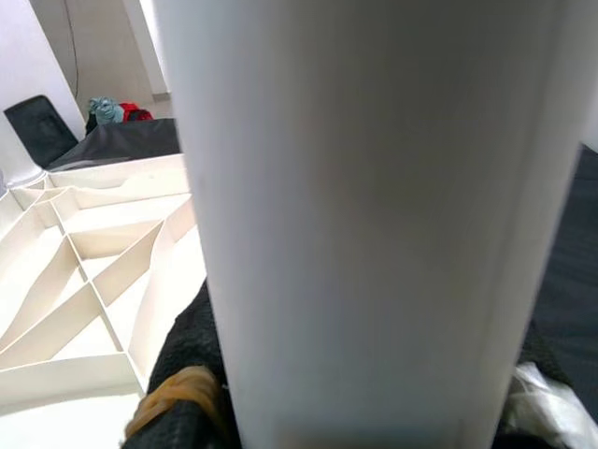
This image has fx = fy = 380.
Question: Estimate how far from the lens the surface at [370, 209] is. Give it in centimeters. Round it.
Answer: 5 centimeters

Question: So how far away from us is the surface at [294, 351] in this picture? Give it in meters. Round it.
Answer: 0.06 meters

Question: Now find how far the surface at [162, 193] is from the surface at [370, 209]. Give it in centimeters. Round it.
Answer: 47 centimeters

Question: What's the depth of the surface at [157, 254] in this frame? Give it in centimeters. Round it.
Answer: 36 centimeters

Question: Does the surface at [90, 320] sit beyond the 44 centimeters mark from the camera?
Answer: No

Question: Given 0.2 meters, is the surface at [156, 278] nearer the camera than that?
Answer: No

